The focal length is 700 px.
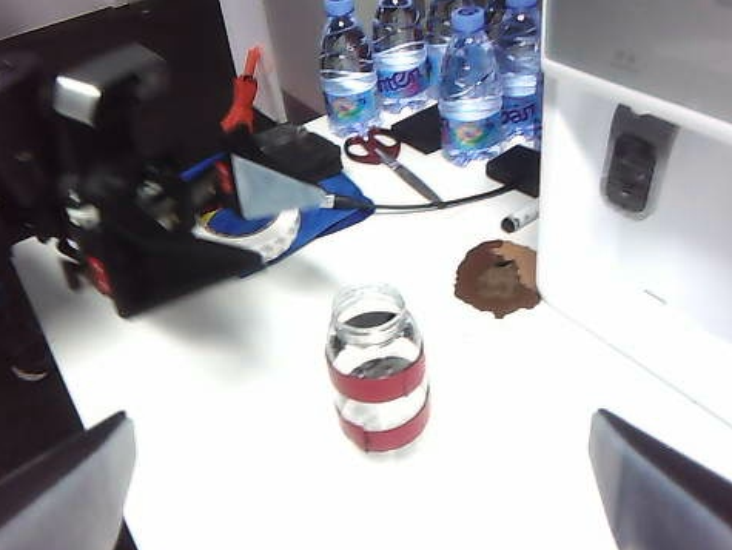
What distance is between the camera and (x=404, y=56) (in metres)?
0.854

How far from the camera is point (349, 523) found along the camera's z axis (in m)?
0.470

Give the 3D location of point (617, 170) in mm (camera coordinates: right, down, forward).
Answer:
(165, -69, 463)

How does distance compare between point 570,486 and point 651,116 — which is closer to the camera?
point 651,116

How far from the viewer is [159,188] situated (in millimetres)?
412

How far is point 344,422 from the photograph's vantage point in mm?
483

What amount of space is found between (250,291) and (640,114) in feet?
1.222

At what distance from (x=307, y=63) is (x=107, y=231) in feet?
6.298

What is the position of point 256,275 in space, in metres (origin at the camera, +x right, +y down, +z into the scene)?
(-0.105, 0.000, 0.671)

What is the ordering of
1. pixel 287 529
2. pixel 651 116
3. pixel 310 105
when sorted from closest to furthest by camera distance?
pixel 651 116 → pixel 287 529 → pixel 310 105

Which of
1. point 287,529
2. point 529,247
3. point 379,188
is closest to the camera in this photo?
point 287,529

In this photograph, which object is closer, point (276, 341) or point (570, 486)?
point (570, 486)

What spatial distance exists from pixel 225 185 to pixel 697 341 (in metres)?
0.361

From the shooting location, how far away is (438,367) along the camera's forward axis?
0.562 metres

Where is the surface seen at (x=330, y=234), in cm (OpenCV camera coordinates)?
(-3.6, -4.1, 70.7)

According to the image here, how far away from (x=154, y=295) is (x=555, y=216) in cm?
31.5

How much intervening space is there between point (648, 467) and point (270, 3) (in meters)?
2.302

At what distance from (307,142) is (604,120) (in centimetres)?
36.3

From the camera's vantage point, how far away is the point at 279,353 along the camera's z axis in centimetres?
59.0

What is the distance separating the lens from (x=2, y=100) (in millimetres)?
392

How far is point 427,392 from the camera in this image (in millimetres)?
487

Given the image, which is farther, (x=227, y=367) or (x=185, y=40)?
(x=185, y=40)

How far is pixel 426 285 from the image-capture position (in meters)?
0.636
